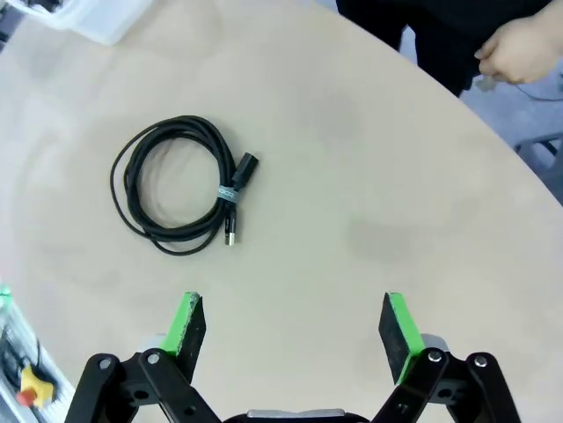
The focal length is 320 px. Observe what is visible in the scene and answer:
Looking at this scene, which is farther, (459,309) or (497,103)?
(497,103)

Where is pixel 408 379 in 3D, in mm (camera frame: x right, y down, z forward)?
(38, 47, 81)

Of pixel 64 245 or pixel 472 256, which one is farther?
pixel 64 245

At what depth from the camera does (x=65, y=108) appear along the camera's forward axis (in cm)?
35.4

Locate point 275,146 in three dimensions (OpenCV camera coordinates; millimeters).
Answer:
(-7, -71, 306)

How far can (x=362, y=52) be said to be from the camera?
0.29m

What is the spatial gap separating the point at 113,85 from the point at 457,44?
48.4 centimetres

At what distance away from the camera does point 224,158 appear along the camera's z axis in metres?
0.30

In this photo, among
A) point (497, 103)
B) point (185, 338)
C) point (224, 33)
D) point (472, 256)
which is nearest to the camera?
point (185, 338)

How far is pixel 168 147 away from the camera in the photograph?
0.33 metres

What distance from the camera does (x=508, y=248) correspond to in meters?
0.27

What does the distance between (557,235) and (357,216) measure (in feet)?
0.77

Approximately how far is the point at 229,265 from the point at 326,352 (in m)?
0.13

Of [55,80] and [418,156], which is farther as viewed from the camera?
[55,80]

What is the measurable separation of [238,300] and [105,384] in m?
0.23

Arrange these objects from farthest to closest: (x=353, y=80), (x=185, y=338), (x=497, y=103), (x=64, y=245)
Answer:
(x=497, y=103), (x=64, y=245), (x=353, y=80), (x=185, y=338)

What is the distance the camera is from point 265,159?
307mm

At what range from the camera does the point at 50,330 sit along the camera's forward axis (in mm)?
354

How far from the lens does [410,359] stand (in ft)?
0.32

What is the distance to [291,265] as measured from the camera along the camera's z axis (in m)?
0.30

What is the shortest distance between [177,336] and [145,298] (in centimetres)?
25.5

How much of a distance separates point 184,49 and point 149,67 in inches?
1.94

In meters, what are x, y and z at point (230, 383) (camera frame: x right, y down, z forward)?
(-0.056, 0.176, 0.308)
